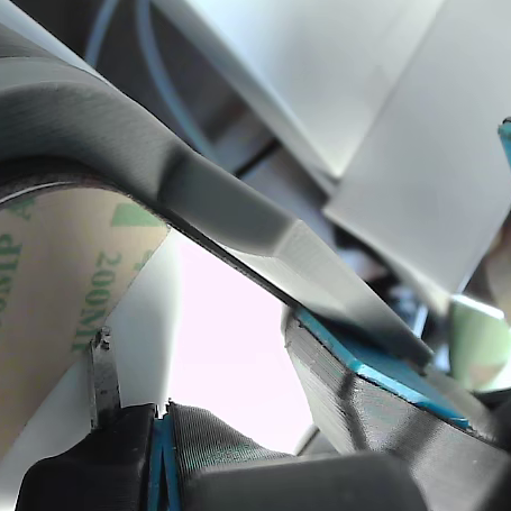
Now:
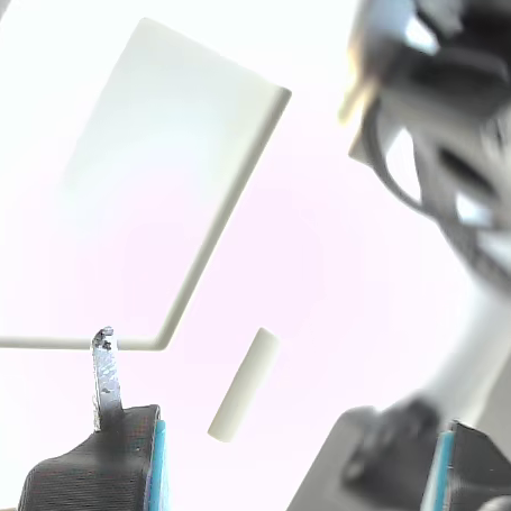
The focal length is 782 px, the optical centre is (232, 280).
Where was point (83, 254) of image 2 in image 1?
out of view
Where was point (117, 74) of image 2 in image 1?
out of view
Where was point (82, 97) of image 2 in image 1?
out of view
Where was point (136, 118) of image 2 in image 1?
out of view
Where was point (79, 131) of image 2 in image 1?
out of view
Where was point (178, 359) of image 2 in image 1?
out of view
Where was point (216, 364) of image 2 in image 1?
out of view
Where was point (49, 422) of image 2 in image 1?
out of view
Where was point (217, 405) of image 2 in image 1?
out of view
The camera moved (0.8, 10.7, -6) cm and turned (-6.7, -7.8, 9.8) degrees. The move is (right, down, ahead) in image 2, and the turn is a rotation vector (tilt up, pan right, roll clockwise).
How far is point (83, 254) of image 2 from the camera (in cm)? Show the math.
Match in image 1: out of view, so can't triangulate
Estimated depth ~ 21.9 cm
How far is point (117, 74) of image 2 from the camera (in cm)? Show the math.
Match in image 1: out of view, so can't triangulate
Estimated depth ~ 19.3 cm
